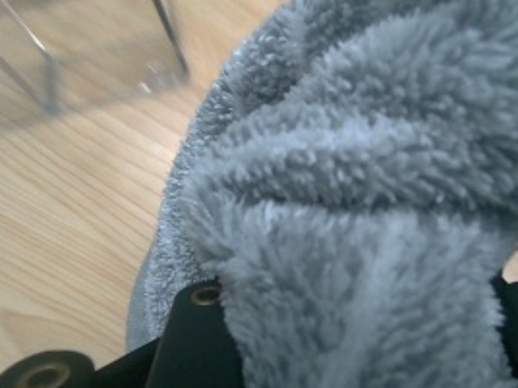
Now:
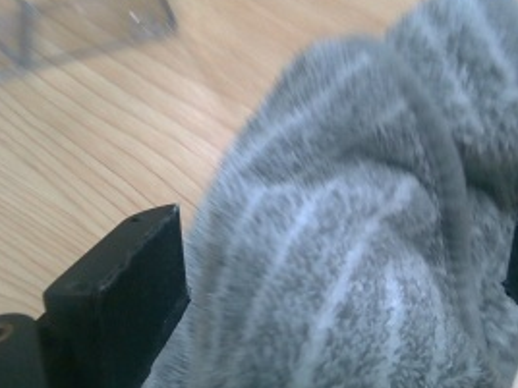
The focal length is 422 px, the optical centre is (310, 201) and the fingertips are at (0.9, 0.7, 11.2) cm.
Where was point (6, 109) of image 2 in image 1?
[35, 152]
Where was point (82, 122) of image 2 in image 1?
[106, 163]
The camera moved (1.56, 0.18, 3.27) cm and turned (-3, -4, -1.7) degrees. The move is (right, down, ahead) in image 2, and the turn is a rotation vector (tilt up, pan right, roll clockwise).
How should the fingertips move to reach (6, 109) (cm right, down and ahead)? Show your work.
Same point in image 1: (35, 152)
Lens distortion: small
Corrected for the turn = (35, 152) rotated by (3, 4, 1.7) degrees = (75, 124)
Disparity in x = 75 - 6 = 69 px
Pixels from centre = 75 - 310 = -235 px
Depth = (focal length * move right - pixels from centre * move ahead) / disparity = (422 * 1.56 - (-235) * 3.27) / 69 = (658.32 - (-768.45)) / 69 = 1426.77 / 69 = 20.7 cm
Right of the camera: about -15.1 cm
Down from the camera: about -4.6 cm
From the fingertips = (right, down, depth) - fingertips = (-15.1, -4.6, 20.7) - (0.9, 0.7, 11.2) = (-16.0, -5.3, 9.5) cm
Is that point where the fingertips would close? no
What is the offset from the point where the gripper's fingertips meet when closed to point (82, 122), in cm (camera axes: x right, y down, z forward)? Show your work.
Same point in image 1: (106, 163)
Lens distortion: small
Corrected for the turn = (106, 163) rotated by (3, 4, 1.7) degrees = (142, 137)
Disparity in x = 142 - 82 = 60 px
Pixels from centre = 142 - 310 = -168 px
Depth = (focal length * move right - pixels from centre * move ahead) / disparity = (422 * 1.56 - (-168) * 3.27) / 60 = (658.32 - (-549.36)) / 60 = 1207.68 / 60 = 20.1 cm
Right of the camera = (x - centre x) * depth / focal length = (82 - 310) * 20.1 / 422 = -10.9 cm
Down from the camera = (y - centre y) * depth / focal length = (122 - 201) * 20.1 / 422 = -3.8 cm
From the fingertips = (right, down, depth) - fingertips = (-10.9, -3.8, 20.1) - (0.9, 0.7, 11.2) = (-11.8, -4.5, 8.9) cm
Is that point where the fingertips would close? no
